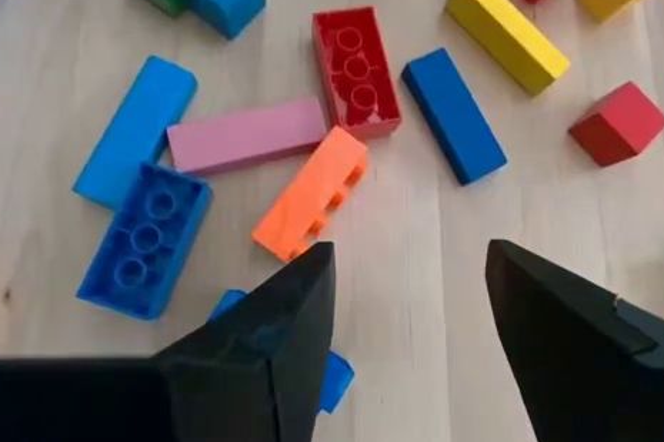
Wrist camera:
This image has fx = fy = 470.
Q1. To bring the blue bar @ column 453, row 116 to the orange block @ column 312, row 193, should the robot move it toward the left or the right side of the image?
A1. left

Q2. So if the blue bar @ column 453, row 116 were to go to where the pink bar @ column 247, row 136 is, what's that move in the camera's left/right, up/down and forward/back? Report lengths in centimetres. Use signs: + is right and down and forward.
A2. (-10.3, 1.3, -1.8)

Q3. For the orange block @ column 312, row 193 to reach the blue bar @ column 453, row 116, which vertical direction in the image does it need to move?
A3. up

